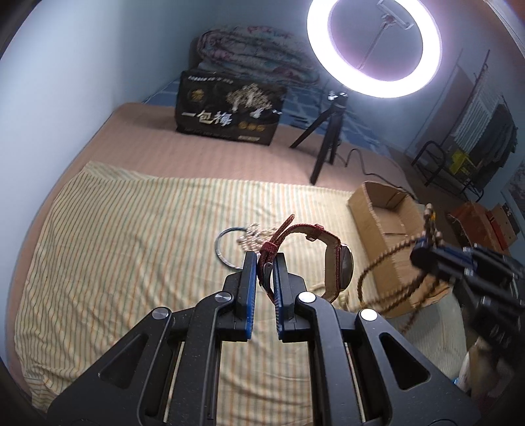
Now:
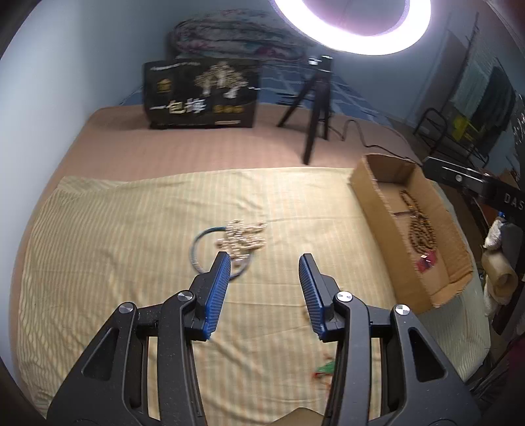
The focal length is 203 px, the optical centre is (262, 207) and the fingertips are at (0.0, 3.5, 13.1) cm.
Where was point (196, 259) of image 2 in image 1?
[219, 251]
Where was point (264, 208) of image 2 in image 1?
[278, 216]
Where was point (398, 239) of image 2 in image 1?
[386, 254]
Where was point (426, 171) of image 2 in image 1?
[417, 201]
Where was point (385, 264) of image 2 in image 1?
[372, 274]
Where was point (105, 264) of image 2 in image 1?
[133, 247]
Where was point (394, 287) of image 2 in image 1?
[379, 294]
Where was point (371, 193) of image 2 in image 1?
[366, 214]
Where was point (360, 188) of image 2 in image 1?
[356, 209]
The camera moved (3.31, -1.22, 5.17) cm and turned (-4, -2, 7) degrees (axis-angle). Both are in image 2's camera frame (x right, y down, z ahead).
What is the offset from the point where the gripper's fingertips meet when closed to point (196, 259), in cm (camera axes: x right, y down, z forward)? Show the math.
Match in image 1: (219, 251)
Lens distortion: too large to triangulate
Depth by eye ≈ 21.2 cm
Right of the camera ≈ -7.4 cm
Down from the camera ≈ 5.8 cm
From the fingertips = (right, down, depth) - fingertips = (-7.4, 5.8, 21.2) - (0.0, 3.5, 13.1) = (-7.4, 2.3, 8.1) cm
Between the fingers? no
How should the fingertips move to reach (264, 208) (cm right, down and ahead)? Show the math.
Match in image 1: (278, 216)
Lens distortion: small
Corrected for the turn = (278, 216) rotated by (4, 2, -7) degrees = (285, 199)
Disparity in x = 285 - 264 = 21 px
Pixels from centre = 285 - 262 = 23 px
Depth = (focal length * move right - pixels from centre * move ahead) / disparity = (203 * 3.31 - 23 * 5.17) / 21 = (671.93 - 118.91) / 21 = 553.02 / 21 = 26.3 cm
Right of the camera = (x - centre x) * depth / focal length = (264 - 262) * 26.3 / 203 = 0.3 cm
Down from the camera = (y - centre y) * depth / focal length = (208 - 207) * 26.3 / 203 = 0.1 cm
From the fingertips = (right, down, depth) - fingertips = (0.3, 0.1, 26.3) - (0.0, 3.5, 13.1) = (0.3, -3.4, 13.2) cm
Between the fingers? no
